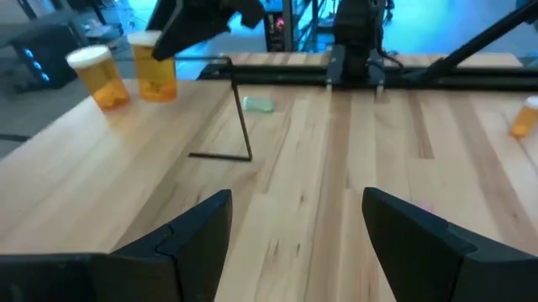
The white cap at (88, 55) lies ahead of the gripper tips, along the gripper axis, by 23 cm.
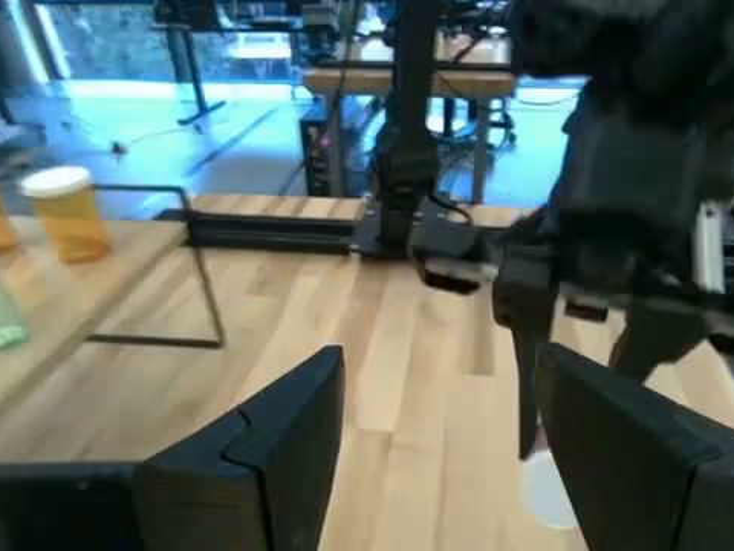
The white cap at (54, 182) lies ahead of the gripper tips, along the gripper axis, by 27 cm.
